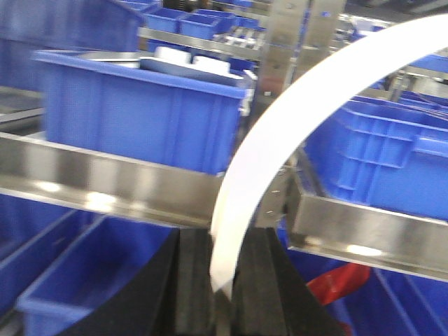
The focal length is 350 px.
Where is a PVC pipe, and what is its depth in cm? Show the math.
Position in the image: (255, 155)
Edge pixels: (212, 241), (406, 22)
Apparent size = √((406 - 212)² + (241 - 22)²) = 293 px
True size ≈ 7.9 cm
Distance = focal length · true size / apparent size = 350 · 7.9 / 293 = 9.4 cm
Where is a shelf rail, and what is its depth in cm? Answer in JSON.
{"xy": [106, 182], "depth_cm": 59.5}
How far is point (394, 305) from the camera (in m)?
0.925
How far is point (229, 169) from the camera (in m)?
0.106
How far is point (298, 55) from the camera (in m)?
0.587
